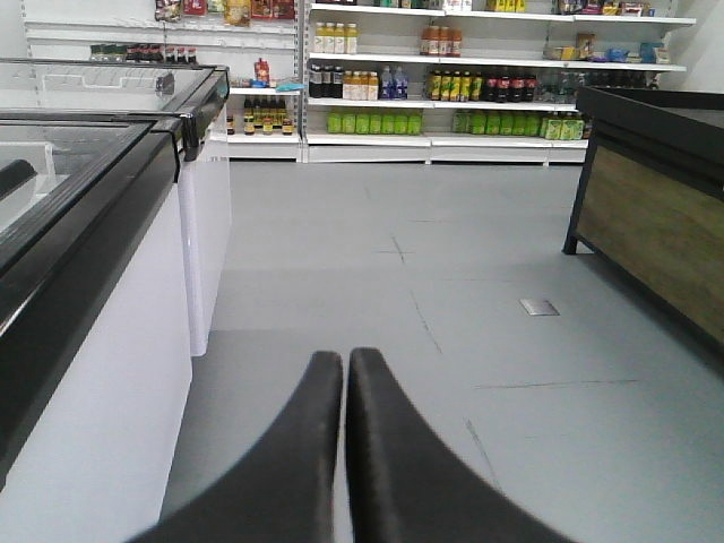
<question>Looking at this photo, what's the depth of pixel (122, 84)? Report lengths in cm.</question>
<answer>133</answer>
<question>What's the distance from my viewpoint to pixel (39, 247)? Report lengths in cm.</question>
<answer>45</answer>
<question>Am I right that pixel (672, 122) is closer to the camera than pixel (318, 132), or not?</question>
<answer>yes</answer>
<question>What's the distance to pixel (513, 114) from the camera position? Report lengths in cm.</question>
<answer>408</answer>
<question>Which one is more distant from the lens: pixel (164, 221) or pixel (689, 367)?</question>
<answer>pixel (689, 367)</answer>
